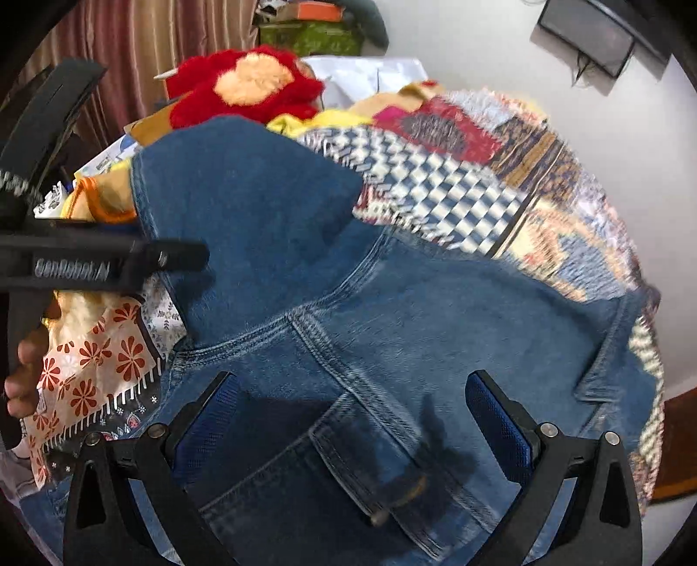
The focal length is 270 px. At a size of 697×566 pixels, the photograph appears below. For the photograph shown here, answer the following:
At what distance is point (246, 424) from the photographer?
12.9 cm

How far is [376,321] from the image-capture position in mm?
169

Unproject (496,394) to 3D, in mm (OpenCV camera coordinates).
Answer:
(55, 38, 86)

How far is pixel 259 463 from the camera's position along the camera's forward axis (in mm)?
116

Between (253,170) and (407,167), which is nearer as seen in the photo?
(253,170)

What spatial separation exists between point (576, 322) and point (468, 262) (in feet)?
0.353

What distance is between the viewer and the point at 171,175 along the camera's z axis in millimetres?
172

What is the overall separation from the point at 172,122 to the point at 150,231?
11.92 inches

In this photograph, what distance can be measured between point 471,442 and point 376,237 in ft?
0.558

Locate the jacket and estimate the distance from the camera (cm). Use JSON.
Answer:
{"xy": [391, 327], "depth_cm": 16.7}

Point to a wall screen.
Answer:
(588,30)

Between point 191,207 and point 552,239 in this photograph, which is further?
point 552,239

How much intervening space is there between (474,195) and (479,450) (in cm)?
24.1

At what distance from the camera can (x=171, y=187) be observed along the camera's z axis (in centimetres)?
17.0

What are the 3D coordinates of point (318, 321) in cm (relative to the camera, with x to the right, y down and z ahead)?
(-2.1, 1.7, 17.0)

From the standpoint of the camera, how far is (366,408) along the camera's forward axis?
5.39 inches

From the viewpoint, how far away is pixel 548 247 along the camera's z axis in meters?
0.216

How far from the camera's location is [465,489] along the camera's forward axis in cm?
11.9

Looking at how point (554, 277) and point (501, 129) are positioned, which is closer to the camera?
point (554, 277)
